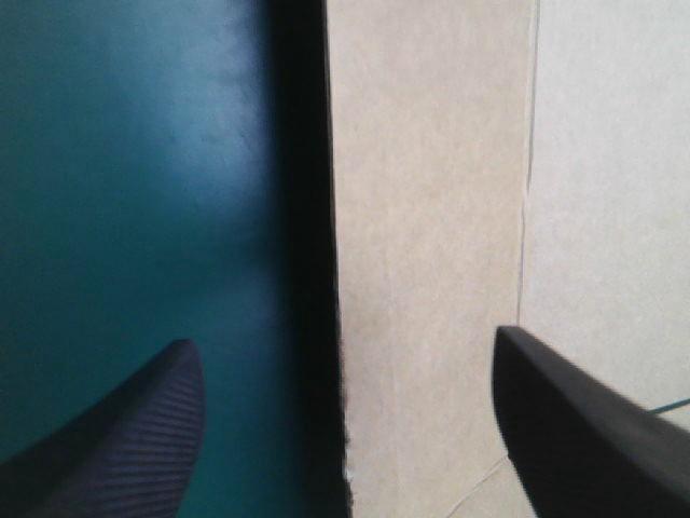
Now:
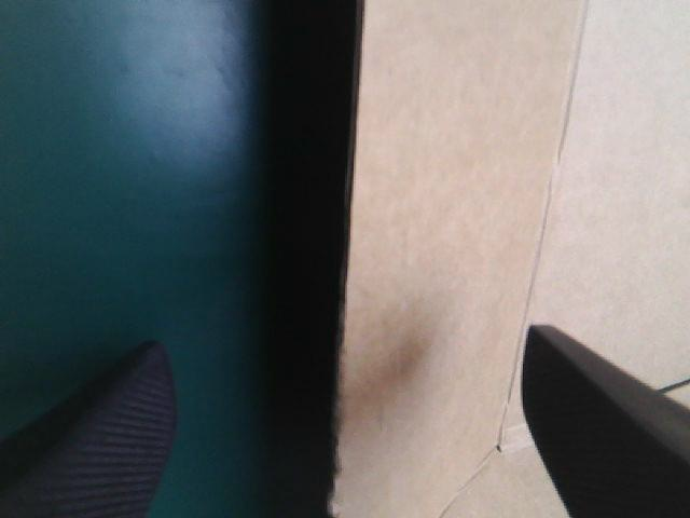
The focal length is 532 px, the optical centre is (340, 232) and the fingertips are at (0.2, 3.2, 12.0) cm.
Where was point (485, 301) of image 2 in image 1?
[469, 312]
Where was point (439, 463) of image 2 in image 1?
[444, 456]
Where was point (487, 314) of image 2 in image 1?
[474, 325]
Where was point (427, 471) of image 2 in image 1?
[433, 460]
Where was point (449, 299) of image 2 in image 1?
[432, 308]
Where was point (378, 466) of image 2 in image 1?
[384, 445]
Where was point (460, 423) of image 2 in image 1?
[462, 423]
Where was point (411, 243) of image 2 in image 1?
[390, 259]
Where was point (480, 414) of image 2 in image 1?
[481, 419]
